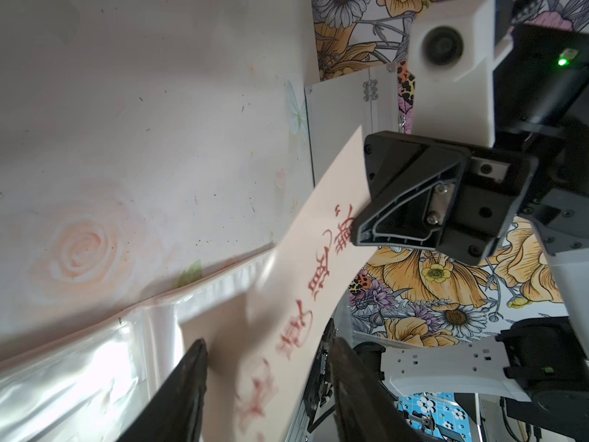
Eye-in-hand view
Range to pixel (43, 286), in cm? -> 12.3 cm.
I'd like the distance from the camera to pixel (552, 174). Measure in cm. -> 21.2 cm.
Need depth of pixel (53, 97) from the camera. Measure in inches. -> 5.0 in.
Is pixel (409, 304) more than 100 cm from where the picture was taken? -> No.
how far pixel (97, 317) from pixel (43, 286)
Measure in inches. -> 1.5 in.
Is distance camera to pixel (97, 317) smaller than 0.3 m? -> Yes.
